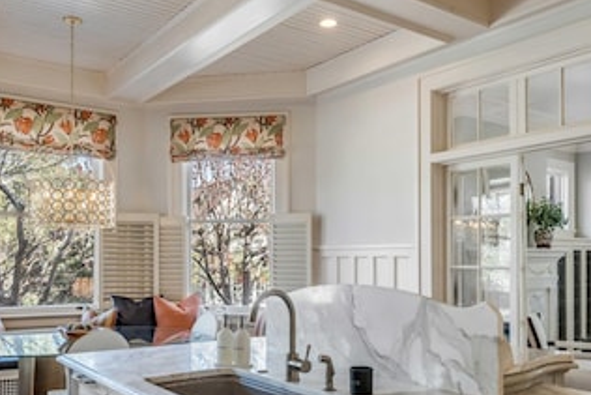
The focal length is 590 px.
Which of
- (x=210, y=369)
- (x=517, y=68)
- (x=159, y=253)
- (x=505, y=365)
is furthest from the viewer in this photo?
(x=159, y=253)

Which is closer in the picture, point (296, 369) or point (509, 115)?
point (296, 369)

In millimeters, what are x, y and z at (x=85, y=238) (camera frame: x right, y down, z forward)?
(-1936, 383, 5293)

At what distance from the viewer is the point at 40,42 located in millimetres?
4540

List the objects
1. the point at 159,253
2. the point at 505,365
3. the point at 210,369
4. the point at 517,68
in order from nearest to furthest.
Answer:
the point at 505,365, the point at 210,369, the point at 517,68, the point at 159,253

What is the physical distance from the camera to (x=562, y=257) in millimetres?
7019

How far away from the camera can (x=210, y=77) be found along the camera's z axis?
5387 millimetres

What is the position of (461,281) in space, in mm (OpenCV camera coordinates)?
(1191, 620, 4292)

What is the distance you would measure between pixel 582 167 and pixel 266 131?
14.7ft

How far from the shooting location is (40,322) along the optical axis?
4.93 m

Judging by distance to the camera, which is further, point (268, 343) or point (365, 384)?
point (268, 343)

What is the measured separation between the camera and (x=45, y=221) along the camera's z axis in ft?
12.0

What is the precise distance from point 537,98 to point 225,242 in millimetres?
3010

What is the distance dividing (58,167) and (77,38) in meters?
1.30

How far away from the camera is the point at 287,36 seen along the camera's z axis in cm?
452

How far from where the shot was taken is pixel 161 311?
5.14 metres

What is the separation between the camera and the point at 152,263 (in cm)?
546

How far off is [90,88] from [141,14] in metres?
1.37

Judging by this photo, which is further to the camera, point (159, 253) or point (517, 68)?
point (159, 253)

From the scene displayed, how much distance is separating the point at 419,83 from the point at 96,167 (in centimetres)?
298

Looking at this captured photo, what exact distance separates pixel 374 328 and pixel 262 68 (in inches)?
142

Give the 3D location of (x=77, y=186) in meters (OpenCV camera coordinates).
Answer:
(-1.41, -0.07, 3.74)

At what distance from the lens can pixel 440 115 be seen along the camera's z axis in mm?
4464
